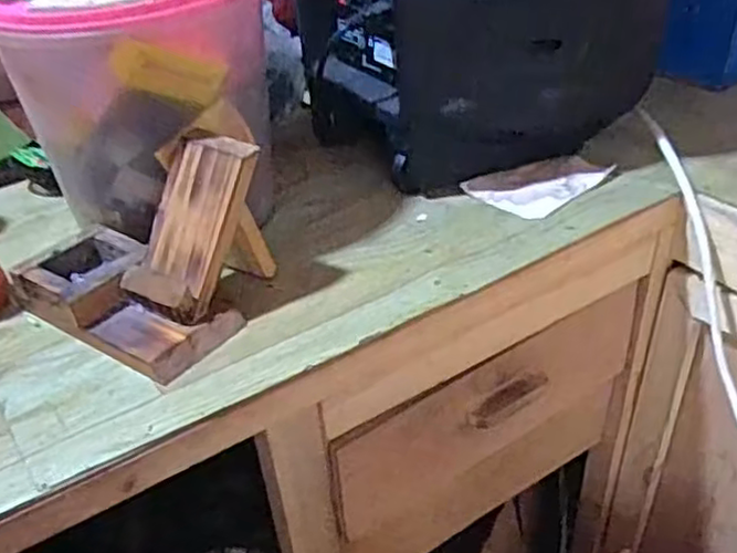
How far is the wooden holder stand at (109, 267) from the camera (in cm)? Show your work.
Endpoints: (25, 309), (249, 128)
True size ≈ 25.5 cm
Apparent size = √((249 - 25)² + (309 - 128)²) = 288 px
Focal length ≈ 750 px
Depth = focal length · true size / apparent size = 750 · 25.5 / 288 = 66.4 cm
